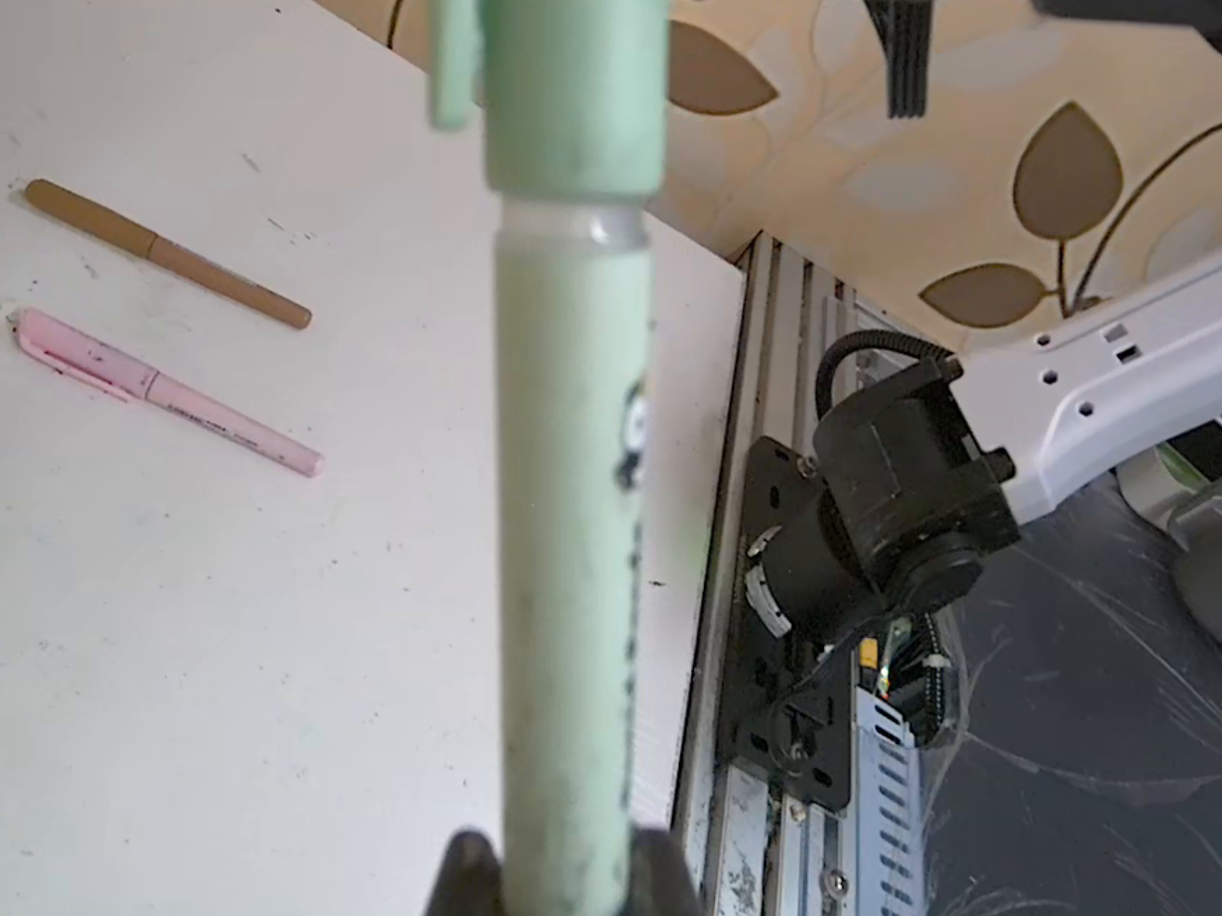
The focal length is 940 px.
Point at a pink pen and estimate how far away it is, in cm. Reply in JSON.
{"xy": [50, 340], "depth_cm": 39.4}
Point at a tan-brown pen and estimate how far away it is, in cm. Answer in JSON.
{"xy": [50, 200], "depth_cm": 43.6}
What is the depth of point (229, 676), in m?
0.355
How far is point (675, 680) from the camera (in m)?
0.448
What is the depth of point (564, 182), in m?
0.063
